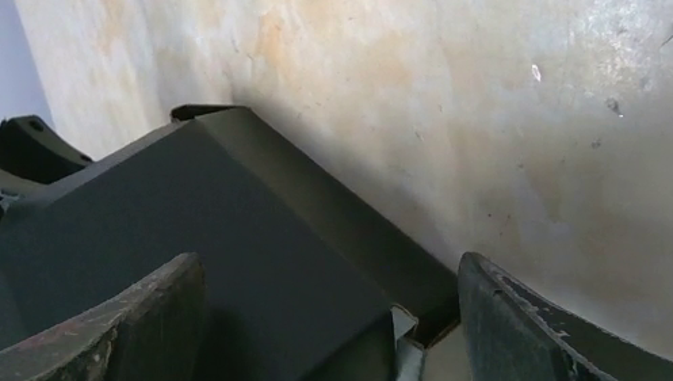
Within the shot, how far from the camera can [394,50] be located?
15.5 centimetres

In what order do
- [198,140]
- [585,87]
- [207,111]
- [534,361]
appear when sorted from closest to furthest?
1. [534,361]
2. [585,87]
3. [198,140]
4. [207,111]

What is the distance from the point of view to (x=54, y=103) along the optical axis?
62.8 centimetres

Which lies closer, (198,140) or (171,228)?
(171,228)

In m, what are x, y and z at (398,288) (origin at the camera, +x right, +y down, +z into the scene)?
(0.016, 0.025, 0.153)

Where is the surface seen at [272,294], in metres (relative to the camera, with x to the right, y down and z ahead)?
(-0.017, 0.027, 0.154)

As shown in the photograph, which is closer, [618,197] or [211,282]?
[618,197]

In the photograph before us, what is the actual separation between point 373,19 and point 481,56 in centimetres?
3.8

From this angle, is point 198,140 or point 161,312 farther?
point 198,140

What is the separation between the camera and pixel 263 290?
156 millimetres

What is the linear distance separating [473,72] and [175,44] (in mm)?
189

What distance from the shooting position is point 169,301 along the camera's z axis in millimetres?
117

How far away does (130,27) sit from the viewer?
333mm

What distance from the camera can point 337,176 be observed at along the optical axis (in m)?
0.20

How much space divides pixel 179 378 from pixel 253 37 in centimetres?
13.3

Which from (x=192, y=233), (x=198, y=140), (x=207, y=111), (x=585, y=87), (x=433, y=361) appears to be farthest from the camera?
(x=207, y=111)

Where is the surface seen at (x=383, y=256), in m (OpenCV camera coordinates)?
(0.013, 0.018, 0.162)

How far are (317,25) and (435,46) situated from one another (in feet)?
0.17

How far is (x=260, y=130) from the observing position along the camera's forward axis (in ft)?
0.72

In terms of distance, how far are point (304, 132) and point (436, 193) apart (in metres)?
0.07

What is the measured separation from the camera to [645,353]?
0.283 ft

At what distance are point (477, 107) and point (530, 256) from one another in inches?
1.48

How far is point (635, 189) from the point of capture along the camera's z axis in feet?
0.36
